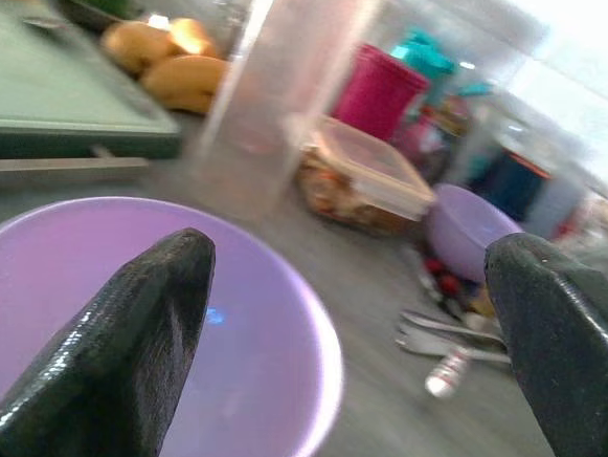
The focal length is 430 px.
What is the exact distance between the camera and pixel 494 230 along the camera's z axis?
1.594 ft

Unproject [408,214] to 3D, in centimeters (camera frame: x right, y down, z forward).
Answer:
(9.8, -1.4, 39.4)

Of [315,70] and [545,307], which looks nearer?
[545,307]

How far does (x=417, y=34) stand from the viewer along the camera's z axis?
58.9cm

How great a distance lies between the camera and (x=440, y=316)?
0.366 m

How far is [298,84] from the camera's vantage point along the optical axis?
28.7 centimetres

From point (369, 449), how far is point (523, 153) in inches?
17.41

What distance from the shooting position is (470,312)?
0.389 m

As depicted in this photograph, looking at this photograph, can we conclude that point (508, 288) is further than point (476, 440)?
No

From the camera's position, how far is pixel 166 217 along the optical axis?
0.200 meters

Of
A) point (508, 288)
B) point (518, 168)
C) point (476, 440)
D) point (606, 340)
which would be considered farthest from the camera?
point (518, 168)

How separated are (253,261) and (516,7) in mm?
550

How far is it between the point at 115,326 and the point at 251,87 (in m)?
0.259

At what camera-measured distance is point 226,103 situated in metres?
0.305

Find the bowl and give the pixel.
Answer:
(251, 334)

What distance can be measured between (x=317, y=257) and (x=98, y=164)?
0.572ft

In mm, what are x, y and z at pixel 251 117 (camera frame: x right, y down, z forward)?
(-38, -80, 303)

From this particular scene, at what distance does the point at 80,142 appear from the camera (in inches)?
11.70
